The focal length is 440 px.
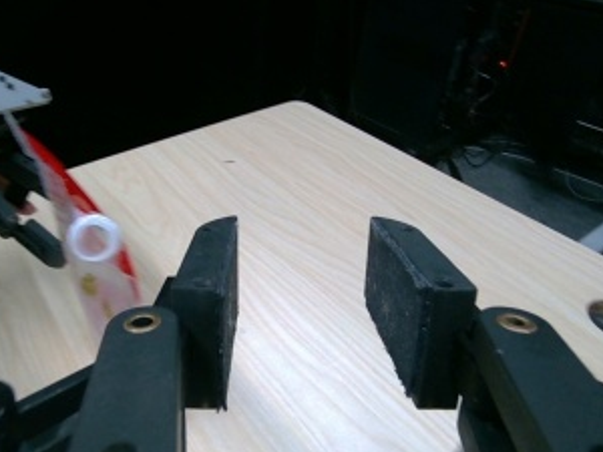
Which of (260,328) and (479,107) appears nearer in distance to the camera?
(260,328)

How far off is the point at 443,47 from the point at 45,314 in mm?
1506

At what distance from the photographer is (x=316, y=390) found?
34.1cm

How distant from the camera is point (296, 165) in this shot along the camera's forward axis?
1.954 ft

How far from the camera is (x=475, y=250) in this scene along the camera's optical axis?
0.484 metres

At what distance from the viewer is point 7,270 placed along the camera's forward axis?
0.412 meters

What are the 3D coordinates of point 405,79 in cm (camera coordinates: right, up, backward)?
(37.0, 53.1, -160.9)

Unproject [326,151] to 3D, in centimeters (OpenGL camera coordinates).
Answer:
(3.4, 10.6, -62.9)

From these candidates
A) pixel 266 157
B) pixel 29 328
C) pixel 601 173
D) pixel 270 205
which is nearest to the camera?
pixel 29 328

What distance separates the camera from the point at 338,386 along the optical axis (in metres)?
0.345

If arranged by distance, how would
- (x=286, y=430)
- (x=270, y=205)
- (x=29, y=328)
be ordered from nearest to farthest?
1. (x=286, y=430)
2. (x=29, y=328)
3. (x=270, y=205)

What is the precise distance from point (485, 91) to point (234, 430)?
1.962m

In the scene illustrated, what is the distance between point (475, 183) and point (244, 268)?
151.8 centimetres

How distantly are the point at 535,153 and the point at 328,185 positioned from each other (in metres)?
1.545

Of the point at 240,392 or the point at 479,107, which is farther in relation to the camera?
the point at 479,107

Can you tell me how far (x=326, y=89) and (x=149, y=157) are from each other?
1.189 metres

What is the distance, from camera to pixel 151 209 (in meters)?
0.502

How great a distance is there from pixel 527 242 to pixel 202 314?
1.653ft

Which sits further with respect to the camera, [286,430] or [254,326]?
[254,326]

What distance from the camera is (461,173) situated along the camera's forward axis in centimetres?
180.7

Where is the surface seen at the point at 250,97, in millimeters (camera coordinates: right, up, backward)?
(-194, 480, -1619)

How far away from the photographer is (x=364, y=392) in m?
0.343

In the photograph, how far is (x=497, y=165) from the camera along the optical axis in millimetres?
1871
